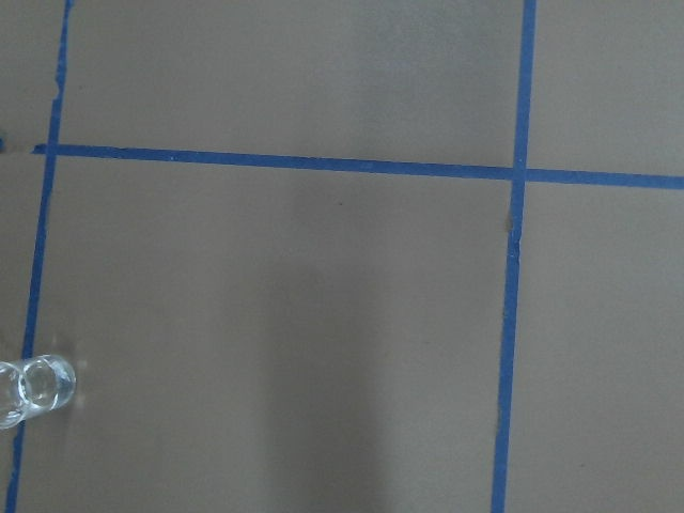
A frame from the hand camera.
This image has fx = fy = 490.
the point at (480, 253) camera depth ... 15.5 inches
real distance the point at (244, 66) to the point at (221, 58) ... 0.9 inches
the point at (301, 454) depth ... 15.7 inches
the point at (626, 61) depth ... 15.3 inches
